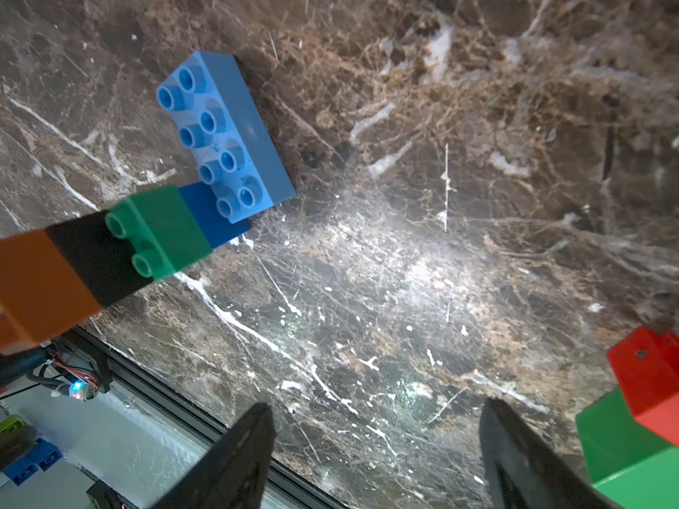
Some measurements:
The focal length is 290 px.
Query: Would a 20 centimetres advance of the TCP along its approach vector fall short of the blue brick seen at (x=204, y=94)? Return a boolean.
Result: false
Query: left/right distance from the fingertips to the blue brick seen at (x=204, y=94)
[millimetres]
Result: 77 left
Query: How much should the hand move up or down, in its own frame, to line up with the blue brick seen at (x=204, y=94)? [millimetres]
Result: 90 up
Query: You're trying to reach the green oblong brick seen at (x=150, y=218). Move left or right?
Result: left
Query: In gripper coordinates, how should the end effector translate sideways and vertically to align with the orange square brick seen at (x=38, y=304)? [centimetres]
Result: 11.1 left, 3.2 up
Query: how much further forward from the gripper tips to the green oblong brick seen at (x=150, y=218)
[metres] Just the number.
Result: 0.043
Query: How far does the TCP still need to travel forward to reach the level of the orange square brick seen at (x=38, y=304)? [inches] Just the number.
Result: 0.5
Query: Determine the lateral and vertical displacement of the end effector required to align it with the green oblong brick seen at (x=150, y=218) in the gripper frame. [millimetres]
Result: 91 left, 48 up
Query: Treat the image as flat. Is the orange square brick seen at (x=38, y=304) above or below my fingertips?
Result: above
